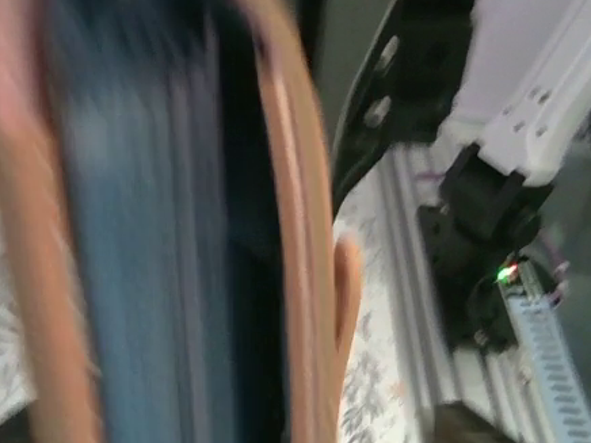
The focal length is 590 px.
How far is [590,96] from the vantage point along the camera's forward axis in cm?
47.9

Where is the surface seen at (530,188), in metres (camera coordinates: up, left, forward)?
(0.028, -0.198, 0.518)

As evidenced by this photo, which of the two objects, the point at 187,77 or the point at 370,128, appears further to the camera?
the point at 370,128

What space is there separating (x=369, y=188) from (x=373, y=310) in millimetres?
190

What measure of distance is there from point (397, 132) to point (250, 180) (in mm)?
133

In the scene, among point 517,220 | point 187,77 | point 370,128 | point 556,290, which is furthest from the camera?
point 556,290

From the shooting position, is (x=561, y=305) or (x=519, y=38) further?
(x=519, y=38)

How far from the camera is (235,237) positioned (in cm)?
8.0

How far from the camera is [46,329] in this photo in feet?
0.205

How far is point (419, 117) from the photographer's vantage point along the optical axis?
0.206m

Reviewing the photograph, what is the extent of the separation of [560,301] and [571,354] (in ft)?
0.222

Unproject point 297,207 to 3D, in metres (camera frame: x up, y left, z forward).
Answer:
(0.002, 0.000, 0.076)

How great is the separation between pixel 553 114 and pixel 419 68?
33.6cm

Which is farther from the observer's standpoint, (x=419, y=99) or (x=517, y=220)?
(x=517, y=220)

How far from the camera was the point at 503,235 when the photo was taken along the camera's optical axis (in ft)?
1.811

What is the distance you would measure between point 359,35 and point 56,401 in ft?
0.416

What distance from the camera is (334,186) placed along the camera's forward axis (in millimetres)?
168

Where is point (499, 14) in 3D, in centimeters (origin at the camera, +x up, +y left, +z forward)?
(26.5, -25.8, 77.4)

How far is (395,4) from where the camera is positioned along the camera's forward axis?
0.164m

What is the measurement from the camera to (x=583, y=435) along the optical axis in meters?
0.517

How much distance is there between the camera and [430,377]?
0.540 meters

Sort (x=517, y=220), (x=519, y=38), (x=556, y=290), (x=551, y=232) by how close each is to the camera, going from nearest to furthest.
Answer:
1. (x=517, y=220)
2. (x=556, y=290)
3. (x=551, y=232)
4. (x=519, y=38)
